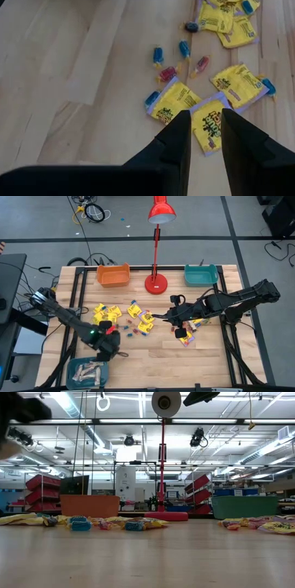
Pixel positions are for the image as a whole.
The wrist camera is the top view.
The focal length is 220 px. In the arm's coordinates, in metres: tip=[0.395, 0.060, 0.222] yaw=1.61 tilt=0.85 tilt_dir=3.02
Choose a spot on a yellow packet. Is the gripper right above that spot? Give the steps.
Yellow packet: pixel (208, 120)
Going straight down, the gripper lands at: (158, 167)
Error right in the image ≈ 0.074 m
Error up in the image ≈ 0.068 m
Image right, in the arm's axes = (cos(yaw), sin(yaw)) = (cos(1.61), sin(1.61)) = (-0.039, 0.999)
Image up, in the arm's axes = (-sin(yaw), cos(yaw)) = (-0.999, -0.039)
Move = error right * image right + error up * image up = 0.074 * (-0.039, 0.999) + 0.068 * (-0.999, -0.039) = (-0.071, 0.071) m
Goal = tip + move = (0.395, 0.060) + (-0.071, 0.071) = (0.324, 0.131) m
Distance to move = sqrt((-0.071)^2 + 0.071^2) = 0.100 m
Lined up (within 0.02 m)? 0.100 >= 0.02, so no
